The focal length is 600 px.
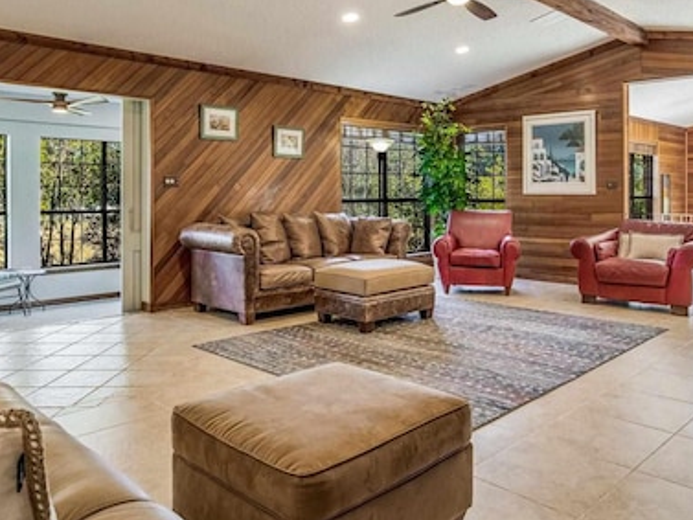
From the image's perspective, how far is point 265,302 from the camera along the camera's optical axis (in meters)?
5.66

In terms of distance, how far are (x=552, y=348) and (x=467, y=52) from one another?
12.7ft

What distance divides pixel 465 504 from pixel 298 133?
5.75 meters

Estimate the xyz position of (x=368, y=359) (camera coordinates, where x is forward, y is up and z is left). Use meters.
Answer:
(4.31, -0.69, -0.17)

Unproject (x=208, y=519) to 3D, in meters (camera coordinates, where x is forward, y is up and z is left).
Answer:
(1.97, -0.79, 0.42)

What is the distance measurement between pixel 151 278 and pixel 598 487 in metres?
4.85

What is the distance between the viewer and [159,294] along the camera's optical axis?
6271mm

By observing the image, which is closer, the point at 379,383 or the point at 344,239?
the point at 379,383

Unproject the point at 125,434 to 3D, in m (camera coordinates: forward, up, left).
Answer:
(3.14, -0.85, 1.07)

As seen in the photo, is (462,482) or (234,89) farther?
(234,89)

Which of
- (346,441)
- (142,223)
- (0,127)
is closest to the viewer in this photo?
(346,441)

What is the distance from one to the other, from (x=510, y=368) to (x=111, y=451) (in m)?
2.42

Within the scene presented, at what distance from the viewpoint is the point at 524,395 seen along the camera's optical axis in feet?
11.4

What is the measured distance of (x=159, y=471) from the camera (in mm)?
2715

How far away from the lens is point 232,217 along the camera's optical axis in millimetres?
6728

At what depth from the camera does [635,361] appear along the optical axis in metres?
4.15

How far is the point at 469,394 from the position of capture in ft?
11.6

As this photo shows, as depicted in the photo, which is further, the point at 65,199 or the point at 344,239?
the point at 65,199

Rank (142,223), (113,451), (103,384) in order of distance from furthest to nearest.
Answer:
(142,223), (103,384), (113,451)

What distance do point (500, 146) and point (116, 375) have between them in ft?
20.4

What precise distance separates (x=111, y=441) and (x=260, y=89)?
4.73m

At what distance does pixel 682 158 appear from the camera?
9.98 meters

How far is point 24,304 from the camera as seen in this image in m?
7.68
